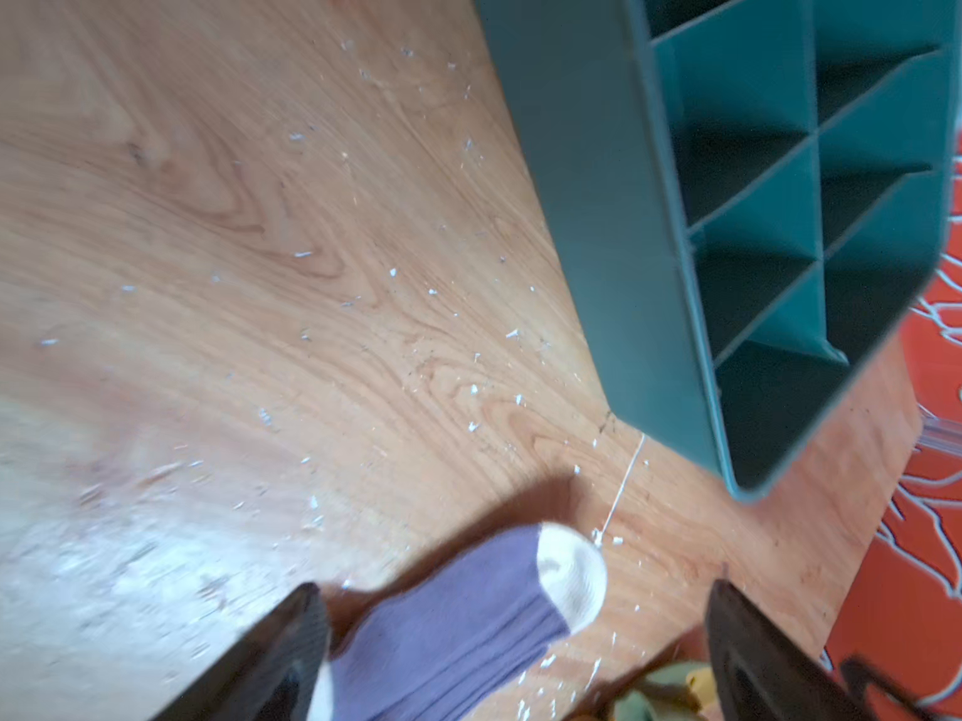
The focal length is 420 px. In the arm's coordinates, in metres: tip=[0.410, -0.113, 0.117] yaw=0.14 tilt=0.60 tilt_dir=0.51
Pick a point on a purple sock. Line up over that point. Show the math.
Purple sock: at (453, 636)
Spot straight below the gripper: (369, 432)
Error right in the image ≈ 0.028 m
Error up in the image ≈ -0.106 m
Image right, in the arm's axes = (cos(yaw), sin(yaw)) = (cos(0.14), sin(0.14)) = (0.990, 0.140)
Image up, in the arm's axes = (-sin(yaw), cos(yaw)) = (-0.140, 0.990)
Move = error right × image right + error up × image up = 0.028 × (0.990, 0.140) + (-0.106) × (-0.140, 0.990) = (0.043, -0.101) m
Goal = tip + move = (0.410, -0.113) + (0.043, -0.101) = (0.453, -0.214) m
Distance to move = √(0.043² + (-0.101)²) = 0.110 m
Lined up before the move (within 0.02 m)? 0.110 ≥ 0.02, so no
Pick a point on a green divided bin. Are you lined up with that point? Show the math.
Green divided bin: at (737, 134)
Spot straight below the gripper: (369, 432)
Error right in the image ≈ 0.187 m
Error up in the image ≈ 0.123 m
Image right, in the arm's axes = (cos(yaw), sin(yaw)) = (cos(0.14), sin(0.14)) = (0.990, 0.140)
Image up, in the arm's axes = (-sin(yaw), cos(yaw)) = (-0.140, 0.990)
Move = error right × image right + error up × image up = 0.187 × (0.990, 0.140) + 0.123 × (-0.140, 0.990) = (0.168, 0.148) m
Goal = tip + move = (0.410, -0.113) + (0.168, 0.148) = (0.578, 0.035) m
Distance to move = √(0.168² + 0.148²) = 0.224 m
Lined up (within 0.02 m)? 0.224 ≥ 0.02, so no
